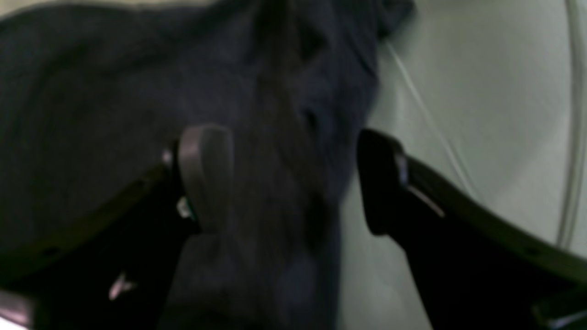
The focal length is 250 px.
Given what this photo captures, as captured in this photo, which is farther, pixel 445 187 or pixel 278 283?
pixel 278 283

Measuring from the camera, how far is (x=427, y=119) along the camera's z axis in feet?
0.567

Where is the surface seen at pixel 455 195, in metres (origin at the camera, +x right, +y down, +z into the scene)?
(0.044, 0.008, 0.069)

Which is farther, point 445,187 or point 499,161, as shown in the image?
point 499,161

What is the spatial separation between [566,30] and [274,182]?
22.5 cm

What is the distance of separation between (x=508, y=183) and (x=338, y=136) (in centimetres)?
11.7

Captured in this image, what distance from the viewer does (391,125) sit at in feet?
0.576

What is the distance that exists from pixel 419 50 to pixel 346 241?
145mm

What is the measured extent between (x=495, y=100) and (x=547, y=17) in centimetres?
7.1

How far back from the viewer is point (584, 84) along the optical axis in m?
0.163

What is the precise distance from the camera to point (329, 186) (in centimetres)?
15.8

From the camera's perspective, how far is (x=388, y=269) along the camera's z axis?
16.8 centimetres

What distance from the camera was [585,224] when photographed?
0.507 feet

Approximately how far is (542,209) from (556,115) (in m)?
0.063

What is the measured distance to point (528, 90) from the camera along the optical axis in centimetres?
16.7

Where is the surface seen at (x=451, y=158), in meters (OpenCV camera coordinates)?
(0.106, -0.005, 0.169)

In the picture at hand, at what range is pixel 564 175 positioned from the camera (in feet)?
0.521

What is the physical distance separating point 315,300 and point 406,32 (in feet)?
0.658

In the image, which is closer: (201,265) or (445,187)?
(445,187)

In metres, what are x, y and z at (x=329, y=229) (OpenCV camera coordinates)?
(0.024, 0.044, 0.173)

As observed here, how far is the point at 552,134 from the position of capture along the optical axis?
0.162 meters
